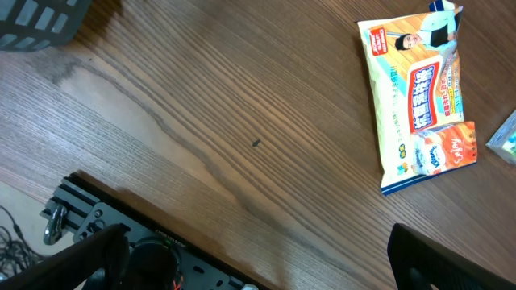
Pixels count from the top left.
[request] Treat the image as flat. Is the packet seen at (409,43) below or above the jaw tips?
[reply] In the image, the packet seen at (409,43) is above the jaw tips.
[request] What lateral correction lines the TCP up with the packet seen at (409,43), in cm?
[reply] 17 cm to the right, approximately.
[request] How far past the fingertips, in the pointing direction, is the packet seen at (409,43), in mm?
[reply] 237 mm from the fingertips.
